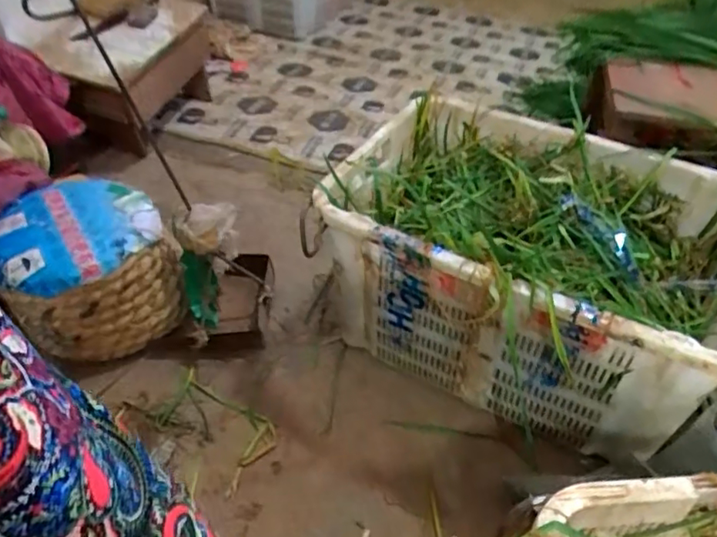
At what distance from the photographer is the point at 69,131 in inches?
59.17

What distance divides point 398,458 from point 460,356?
0.676ft

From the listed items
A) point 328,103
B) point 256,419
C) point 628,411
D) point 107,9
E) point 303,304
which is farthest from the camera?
point 328,103

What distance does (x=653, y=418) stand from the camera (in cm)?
85.5

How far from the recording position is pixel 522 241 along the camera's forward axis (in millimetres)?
1055

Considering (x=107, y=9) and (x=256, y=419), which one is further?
(x=107, y=9)

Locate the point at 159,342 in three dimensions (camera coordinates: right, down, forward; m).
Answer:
(-0.410, 0.153, 1.186)

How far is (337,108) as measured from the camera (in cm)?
218.3

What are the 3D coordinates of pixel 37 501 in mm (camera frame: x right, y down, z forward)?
(-122, 89, 220)

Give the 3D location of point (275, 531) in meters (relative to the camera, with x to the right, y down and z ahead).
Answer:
(-0.129, 0.411, 0.894)

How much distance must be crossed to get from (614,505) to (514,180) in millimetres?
722

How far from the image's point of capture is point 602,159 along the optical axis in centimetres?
113.7

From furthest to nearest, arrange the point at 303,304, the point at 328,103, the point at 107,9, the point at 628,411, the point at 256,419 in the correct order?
1. the point at 328,103
2. the point at 107,9
3. the point at 303,304
4. the point at 256,419
5. the point at 628,411

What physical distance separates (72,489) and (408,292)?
0.770 m

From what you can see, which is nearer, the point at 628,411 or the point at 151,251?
the point at 628,411

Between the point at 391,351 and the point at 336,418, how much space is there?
0.170 m

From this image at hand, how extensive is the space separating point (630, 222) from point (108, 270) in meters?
1.001

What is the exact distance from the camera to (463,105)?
1.328 metres

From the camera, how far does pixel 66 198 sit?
45.12 inches

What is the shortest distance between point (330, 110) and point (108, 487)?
79.32 inches

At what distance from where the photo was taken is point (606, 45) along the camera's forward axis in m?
1.502

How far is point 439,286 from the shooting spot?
0.918 meters

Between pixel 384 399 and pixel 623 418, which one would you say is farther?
pixel 384 399
